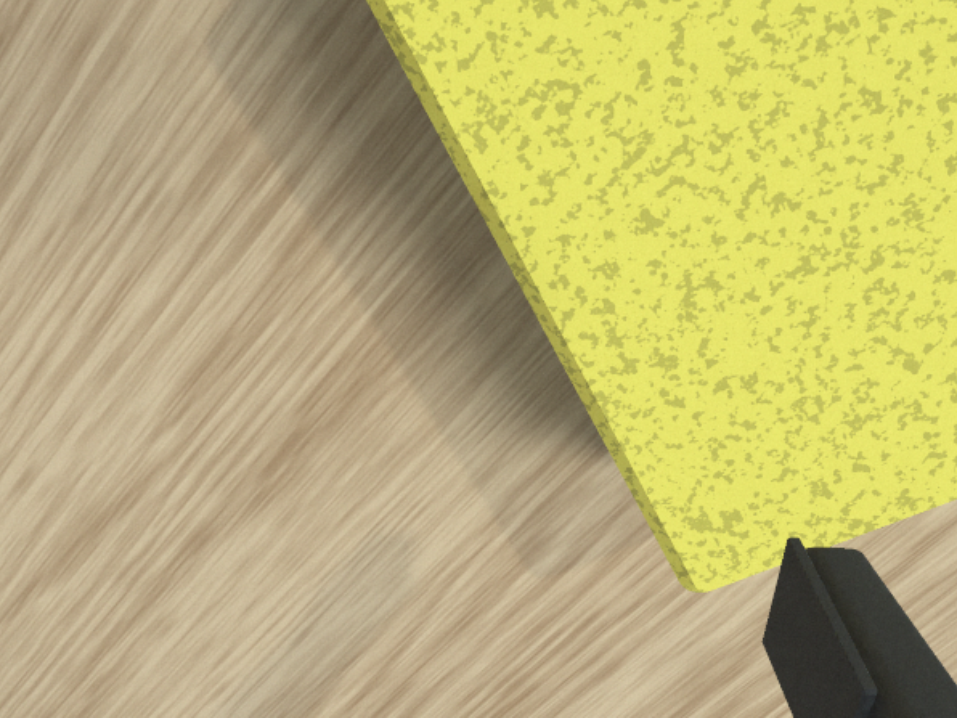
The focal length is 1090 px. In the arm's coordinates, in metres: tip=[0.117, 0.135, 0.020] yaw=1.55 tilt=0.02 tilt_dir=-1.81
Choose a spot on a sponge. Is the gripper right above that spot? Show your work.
Sponge: at (768, 212)
Spot straight below the gripper: (383, 286)
Gap right in the picture ≈ 0.045 m
Gap up in the picture ≈ 0.027 m
Picture right, in the arm's axes = (cos(yaw), sin(yaw)) = (cos(1.55), sin(1.55)) = (0.021, 1.000)
Picture up, in the arm's axes = (-sin(yaw), cos(yaw)) = (-1.000, 0.021)
Move = gap right × picture right + gap up × picture up = 0.045 × (0.021, 1.000) + 0.027 × (-1.000, 0.021) = (-0.026, 0.046) m
Target = tip + move = (0.117, 0.135) + (-0.026, 0.046) = (0.091, 0.181) m
Length of the move = √((-0.026)² + 0.046²) = 0.053 m
Lined up (within 0.02 m)? 0.053 ≥ 0.02, so no
